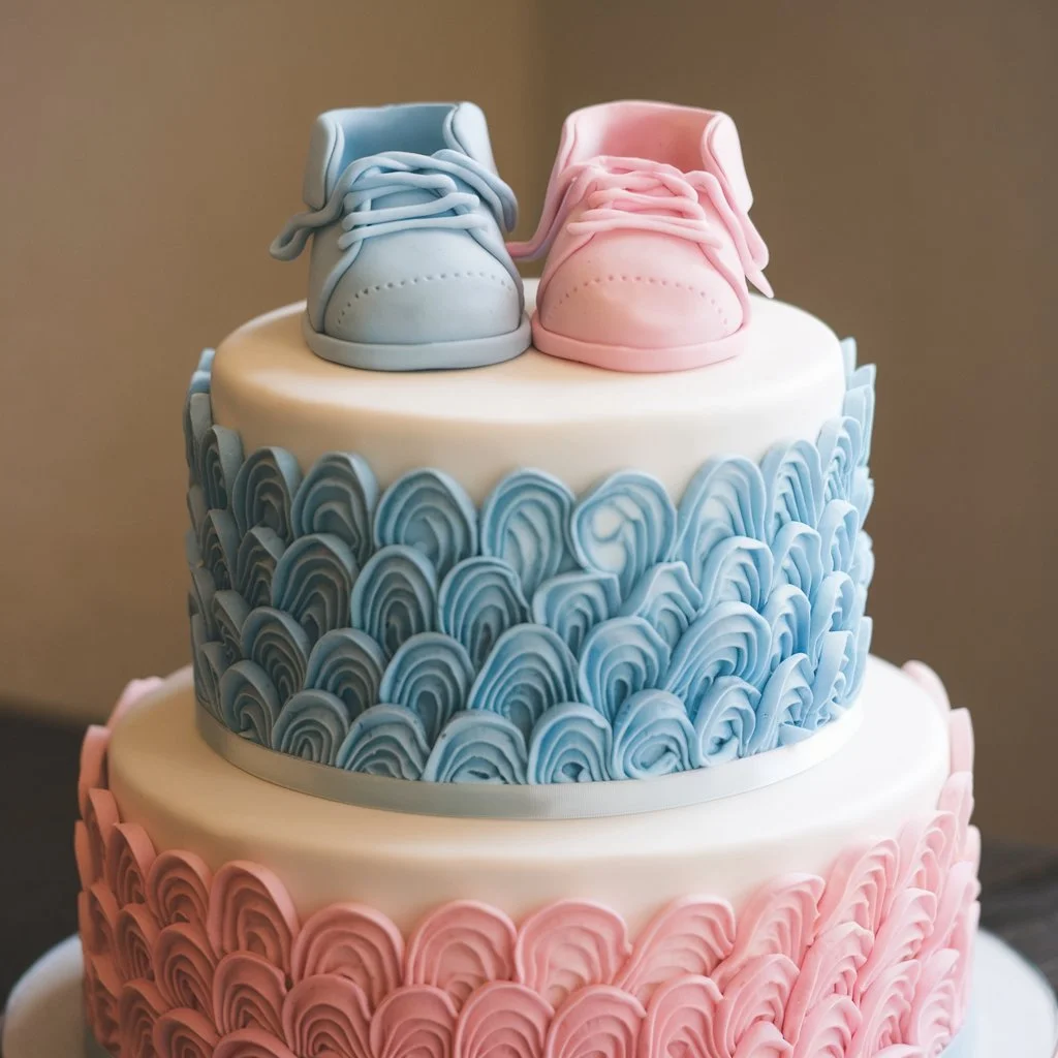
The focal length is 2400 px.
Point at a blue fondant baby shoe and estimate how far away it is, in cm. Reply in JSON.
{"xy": [406, 240], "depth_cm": 62.0}
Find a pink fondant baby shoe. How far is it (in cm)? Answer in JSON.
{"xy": [646, 239], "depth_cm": 61.9}
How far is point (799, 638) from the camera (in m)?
0.619
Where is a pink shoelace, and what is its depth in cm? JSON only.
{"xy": [648, 212], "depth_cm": 62.7}
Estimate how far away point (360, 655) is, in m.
0.598
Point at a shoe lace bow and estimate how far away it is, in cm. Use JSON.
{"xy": [400, 179], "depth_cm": 62.4}
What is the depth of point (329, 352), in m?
0.631
